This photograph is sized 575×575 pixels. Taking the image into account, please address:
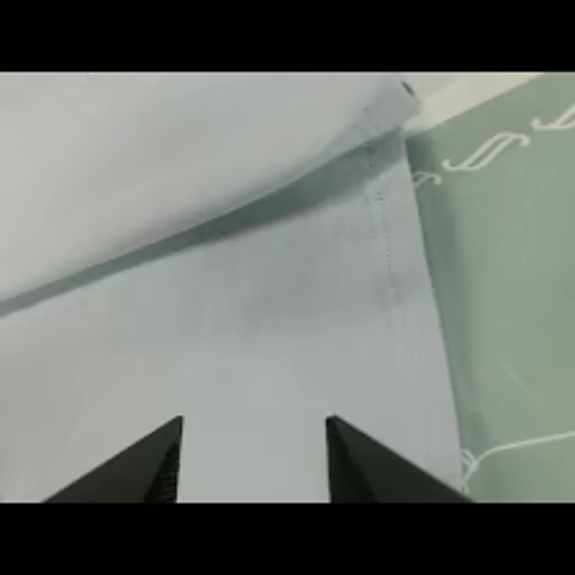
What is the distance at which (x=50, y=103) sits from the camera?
0.36m

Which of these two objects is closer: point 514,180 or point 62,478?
point 514,180

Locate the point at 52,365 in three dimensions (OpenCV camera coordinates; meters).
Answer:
(-0.130, 0.031, 0.387)

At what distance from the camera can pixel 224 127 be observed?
0.30 metres

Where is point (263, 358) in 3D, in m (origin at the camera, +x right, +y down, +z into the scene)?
(0.007, 0.020, 0.302)

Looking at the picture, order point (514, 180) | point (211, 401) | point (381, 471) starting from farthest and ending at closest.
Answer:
point (211, 401) > point (514, 180) > point (381, 471)

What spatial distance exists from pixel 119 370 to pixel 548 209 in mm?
244

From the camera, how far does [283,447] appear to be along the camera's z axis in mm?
300

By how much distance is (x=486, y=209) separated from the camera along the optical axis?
0.788 feet

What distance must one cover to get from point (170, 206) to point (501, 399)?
0.635 feet

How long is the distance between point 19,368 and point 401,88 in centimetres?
30.1

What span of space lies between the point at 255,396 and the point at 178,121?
0.15 metres

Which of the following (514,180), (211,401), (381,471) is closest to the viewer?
(381,471)

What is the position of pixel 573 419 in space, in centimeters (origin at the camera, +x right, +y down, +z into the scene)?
(12.6, 3.9, 22.9)

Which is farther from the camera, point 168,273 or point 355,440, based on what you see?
point 168,273

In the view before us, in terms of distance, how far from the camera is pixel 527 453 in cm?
23.9

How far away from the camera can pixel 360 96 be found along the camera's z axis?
26.4cm

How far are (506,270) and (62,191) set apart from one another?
0.26 meters

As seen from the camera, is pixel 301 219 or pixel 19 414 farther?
pixel 19 414

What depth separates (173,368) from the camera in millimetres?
334

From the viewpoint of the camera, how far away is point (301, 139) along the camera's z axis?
281mm

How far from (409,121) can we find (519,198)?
0.188ft

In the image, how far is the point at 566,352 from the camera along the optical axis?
0.23 metres
